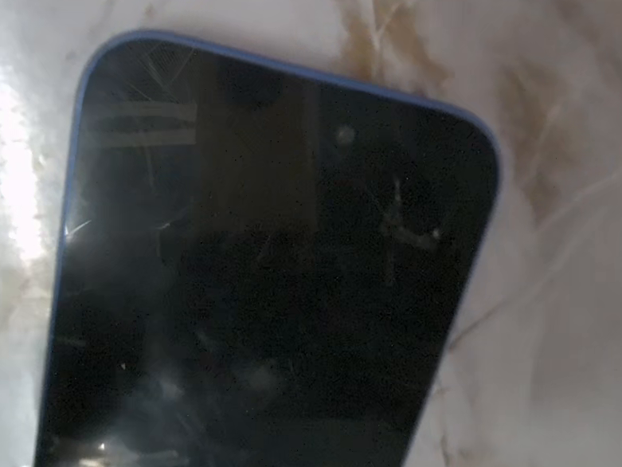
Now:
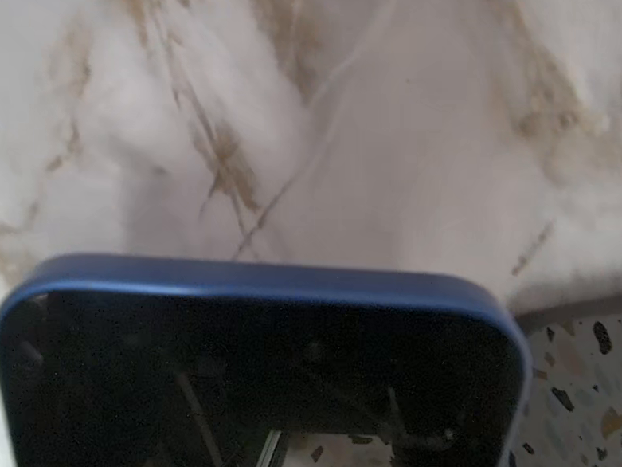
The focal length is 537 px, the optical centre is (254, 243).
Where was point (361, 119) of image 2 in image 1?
[600, 252]
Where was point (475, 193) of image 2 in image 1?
out of view
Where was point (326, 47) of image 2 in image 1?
[578, 164]
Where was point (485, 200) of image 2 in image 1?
out of view
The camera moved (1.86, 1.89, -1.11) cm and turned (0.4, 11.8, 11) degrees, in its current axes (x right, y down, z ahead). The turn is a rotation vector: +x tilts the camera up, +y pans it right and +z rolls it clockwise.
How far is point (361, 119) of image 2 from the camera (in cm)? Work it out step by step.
Same point in image 1: (600, 252)
Lens distortion: small, but non-square pixels can throw off triangulation
Estimated depth: about 12.7 cm
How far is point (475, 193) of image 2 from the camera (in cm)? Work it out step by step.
Same point in image 1: out of view, so can't triangulate
Estimated depth: about 14.1 cm
